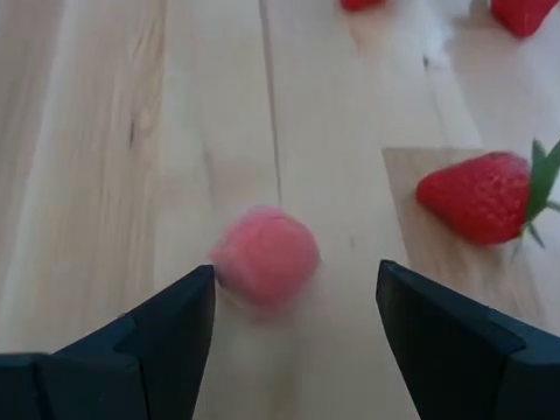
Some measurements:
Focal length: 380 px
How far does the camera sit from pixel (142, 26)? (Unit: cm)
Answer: 16.6 centimetres.
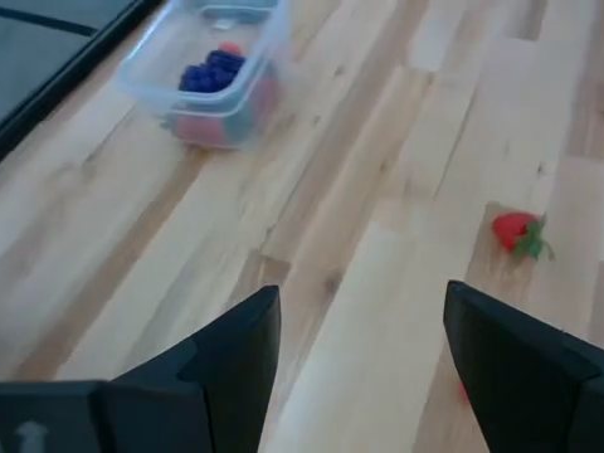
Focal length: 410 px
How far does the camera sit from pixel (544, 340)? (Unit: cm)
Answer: 6.9 centimetres.
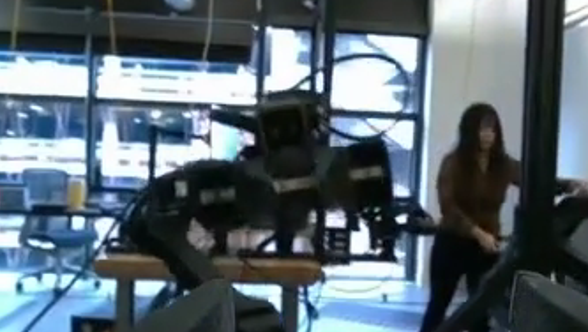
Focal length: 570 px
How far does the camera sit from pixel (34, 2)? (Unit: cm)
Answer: 459.2 centimetres.
